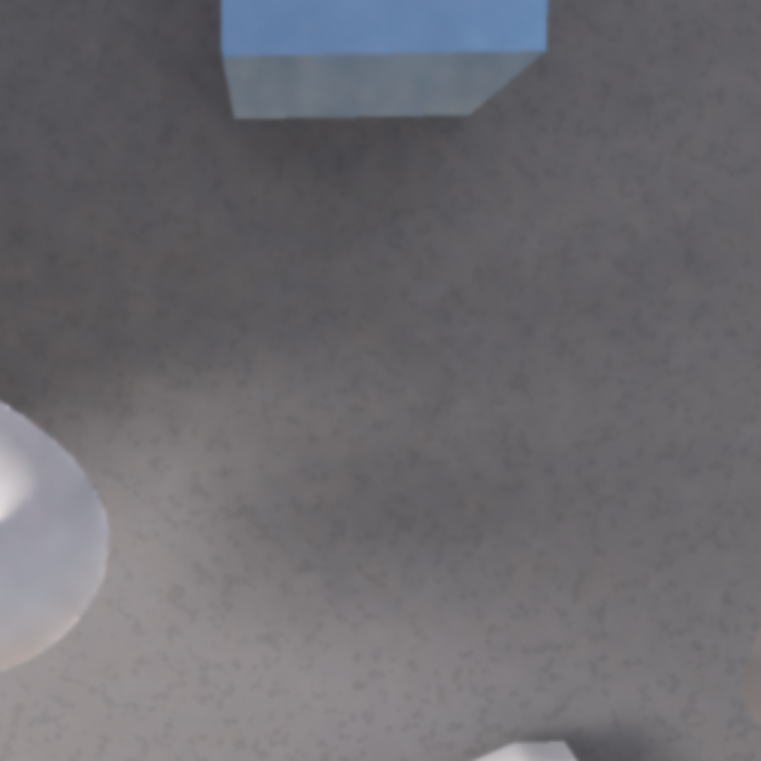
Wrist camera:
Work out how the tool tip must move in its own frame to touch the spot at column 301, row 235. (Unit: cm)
left by 0.6, up by 3.1, forward by 3.4
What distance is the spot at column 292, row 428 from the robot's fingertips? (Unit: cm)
2.7
